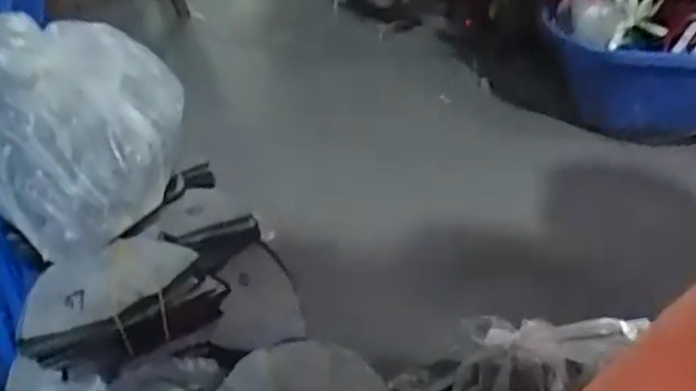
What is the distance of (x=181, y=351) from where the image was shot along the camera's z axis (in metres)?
0.666

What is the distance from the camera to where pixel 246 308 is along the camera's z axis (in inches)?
28.26

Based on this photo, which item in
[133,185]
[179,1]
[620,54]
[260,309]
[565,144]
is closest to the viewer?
[133,185]

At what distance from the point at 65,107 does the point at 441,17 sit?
36.14 inches

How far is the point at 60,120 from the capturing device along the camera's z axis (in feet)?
2.054

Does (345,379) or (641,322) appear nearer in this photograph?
(641,322)

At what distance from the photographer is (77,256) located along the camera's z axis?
629 millimetres

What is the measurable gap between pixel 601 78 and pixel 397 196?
2.407 feet

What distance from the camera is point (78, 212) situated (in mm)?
613

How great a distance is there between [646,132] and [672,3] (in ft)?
0.563

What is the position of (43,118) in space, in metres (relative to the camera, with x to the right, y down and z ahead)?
(-0.275, -0.069, 0.623)

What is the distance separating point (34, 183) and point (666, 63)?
74.4 centimetres

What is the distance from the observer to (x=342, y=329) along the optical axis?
76.8 cm

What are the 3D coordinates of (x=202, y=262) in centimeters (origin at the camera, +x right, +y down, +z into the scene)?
(-15.9, 7.4, 75.6)

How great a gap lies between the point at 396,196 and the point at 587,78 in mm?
709

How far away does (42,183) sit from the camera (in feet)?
1.981

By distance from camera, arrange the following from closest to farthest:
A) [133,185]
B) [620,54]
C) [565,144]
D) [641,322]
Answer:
[641,322] < [133,185] < [620,54] < [565,144]

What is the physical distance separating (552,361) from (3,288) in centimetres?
54.5

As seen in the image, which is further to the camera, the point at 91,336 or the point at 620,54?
the point at 620,54

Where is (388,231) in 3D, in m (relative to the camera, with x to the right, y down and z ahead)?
(0.097, 0.088, 1.697)

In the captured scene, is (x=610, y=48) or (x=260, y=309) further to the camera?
(x=610, y=48)

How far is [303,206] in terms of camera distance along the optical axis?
1.715 m

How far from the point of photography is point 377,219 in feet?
5.549
